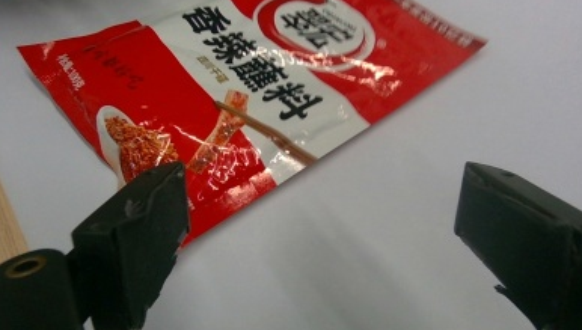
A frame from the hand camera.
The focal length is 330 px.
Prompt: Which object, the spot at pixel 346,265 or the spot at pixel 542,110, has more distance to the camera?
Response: the spot at pixel 542,110

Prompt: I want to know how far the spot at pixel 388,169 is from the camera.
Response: 0.16 m

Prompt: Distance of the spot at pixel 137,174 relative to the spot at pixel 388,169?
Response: 0.12 m

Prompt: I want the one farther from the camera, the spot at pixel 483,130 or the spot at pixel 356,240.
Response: the spot at pixel 483,130

